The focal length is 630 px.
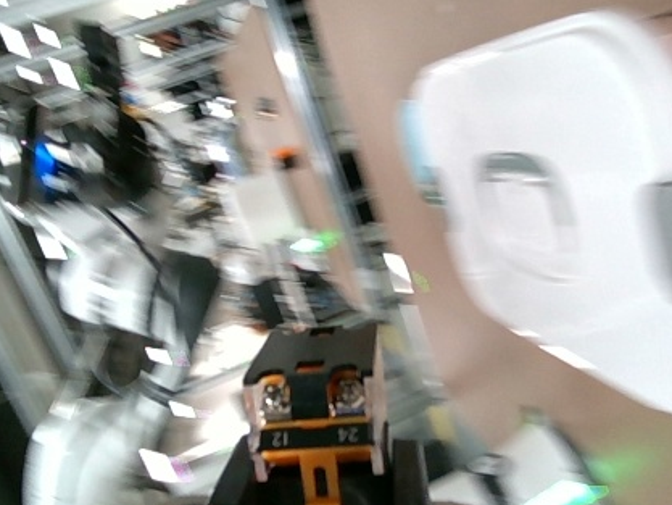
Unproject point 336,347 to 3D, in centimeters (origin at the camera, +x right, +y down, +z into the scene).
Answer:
(0.0, 2.2, 14.5)

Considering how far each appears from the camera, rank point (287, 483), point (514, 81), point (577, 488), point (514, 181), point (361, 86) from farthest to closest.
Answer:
point (361, 86), point (577, 488), point (514, 181), point (514, 81), point (287, 483)

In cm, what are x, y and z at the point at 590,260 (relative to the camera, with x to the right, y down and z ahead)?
(15.7, 0.5, 37.5)

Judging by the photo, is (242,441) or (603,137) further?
(603,137)

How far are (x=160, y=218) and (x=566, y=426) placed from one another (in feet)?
2.212

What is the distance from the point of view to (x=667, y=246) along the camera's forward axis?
30.5 centimetres

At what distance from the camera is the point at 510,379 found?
1057 mm

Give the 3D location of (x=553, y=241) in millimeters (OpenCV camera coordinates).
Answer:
(146, -8, 409)

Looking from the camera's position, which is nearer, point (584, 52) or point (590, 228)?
point (584, 52)

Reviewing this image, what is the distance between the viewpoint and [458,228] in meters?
0.576

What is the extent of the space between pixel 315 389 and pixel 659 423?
25.47 inches

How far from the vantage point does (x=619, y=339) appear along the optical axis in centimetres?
38.1

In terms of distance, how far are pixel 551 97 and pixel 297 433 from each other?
285 millimetres

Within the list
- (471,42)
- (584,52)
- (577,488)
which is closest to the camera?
(584,52)

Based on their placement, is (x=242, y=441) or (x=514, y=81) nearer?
(x=242, y=441)

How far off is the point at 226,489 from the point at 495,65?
1.122 feet

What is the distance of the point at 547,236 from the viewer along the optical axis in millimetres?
414

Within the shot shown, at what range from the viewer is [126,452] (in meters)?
0.595

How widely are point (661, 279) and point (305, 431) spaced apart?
25.9 centimetres

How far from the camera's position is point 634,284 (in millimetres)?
344

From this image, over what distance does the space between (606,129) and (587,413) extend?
610 millimetres

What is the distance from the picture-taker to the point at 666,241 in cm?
30.4

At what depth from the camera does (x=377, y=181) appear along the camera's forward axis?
139.6cm
